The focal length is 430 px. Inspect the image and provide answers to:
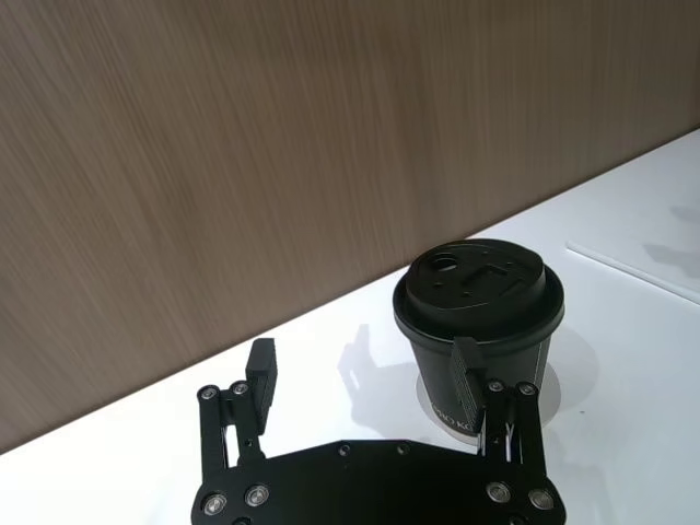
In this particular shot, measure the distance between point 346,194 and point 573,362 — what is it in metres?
0.227

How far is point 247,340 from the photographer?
0.403 metres

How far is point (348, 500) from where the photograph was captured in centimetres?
10.6

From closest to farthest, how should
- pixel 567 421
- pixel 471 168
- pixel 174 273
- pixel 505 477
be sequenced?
pixel 505 477, pixel 567 421, pixel 174 273, pixel 471 168

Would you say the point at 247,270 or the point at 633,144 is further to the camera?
the point at 633,144

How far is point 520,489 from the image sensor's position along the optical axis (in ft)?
0.350

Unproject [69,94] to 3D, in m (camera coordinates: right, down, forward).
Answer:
(-0.180, -0.109, 0.274)

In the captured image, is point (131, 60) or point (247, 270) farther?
point (247, 270)

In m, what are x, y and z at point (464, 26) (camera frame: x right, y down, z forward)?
(0.102, -0.210, 0.376)

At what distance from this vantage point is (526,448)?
0.126 m

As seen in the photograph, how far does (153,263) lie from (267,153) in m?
0.125

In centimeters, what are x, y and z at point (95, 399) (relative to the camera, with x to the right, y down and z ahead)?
(-21.3, 11.4, 35.9)

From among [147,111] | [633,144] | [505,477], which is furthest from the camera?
[633,144]

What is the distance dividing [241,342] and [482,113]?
1.057 ft

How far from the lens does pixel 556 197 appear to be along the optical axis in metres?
0.508

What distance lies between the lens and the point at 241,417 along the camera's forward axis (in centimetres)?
14.5

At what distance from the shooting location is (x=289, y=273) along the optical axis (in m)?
0.396

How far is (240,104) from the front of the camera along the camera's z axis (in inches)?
12.69

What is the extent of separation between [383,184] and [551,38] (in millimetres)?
225

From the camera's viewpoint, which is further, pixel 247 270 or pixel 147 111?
pixel 247 270

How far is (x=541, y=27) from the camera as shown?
41.2 cm

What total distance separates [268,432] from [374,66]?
298mm

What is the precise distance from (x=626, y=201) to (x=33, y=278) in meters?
0.566
